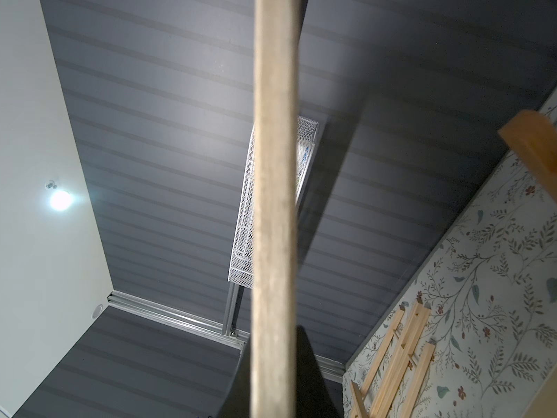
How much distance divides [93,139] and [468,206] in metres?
0.882

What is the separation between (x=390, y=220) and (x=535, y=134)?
447 millimetres

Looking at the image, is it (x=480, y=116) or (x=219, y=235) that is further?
(x=219, y=235)

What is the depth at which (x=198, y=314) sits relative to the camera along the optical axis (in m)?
0.880

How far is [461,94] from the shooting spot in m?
0.402

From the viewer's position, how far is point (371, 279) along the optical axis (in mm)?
657

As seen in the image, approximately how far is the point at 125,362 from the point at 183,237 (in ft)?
1.497

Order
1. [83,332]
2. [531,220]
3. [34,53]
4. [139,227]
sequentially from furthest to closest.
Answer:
[83,332] > [139,227] > [34,53] > [531,220]

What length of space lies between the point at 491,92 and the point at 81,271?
1086 mm

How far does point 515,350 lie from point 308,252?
41.4 centimetres

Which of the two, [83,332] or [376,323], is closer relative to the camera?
[376,323]

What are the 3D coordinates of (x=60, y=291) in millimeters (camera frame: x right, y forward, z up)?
(-618, 670, -216)

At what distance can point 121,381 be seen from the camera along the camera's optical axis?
73.6 cm

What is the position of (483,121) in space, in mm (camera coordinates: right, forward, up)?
(371, 416, 148)

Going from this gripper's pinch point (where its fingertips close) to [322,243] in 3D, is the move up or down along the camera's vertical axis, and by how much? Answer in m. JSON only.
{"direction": "down", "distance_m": 0.035}

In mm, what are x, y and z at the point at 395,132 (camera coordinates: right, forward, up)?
(229, 453, 141)

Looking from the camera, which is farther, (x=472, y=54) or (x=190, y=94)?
(x=190, y=94)

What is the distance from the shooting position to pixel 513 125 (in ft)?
0.442

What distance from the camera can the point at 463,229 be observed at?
47.9 cm

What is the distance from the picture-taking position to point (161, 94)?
49.2cm

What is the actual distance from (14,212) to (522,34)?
0.989 metres

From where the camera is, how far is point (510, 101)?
393 millimetres

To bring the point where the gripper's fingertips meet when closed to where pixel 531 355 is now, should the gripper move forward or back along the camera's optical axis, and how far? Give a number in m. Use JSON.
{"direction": "forward", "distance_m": 0.214}

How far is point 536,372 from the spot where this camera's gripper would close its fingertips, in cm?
41.4

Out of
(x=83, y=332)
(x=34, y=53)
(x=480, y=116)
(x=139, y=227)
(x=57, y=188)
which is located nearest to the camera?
(x=480, y=116)

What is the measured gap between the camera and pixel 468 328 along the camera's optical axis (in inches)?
16.15

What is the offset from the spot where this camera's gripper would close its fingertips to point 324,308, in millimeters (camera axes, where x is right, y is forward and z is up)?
(145, 659, -249)
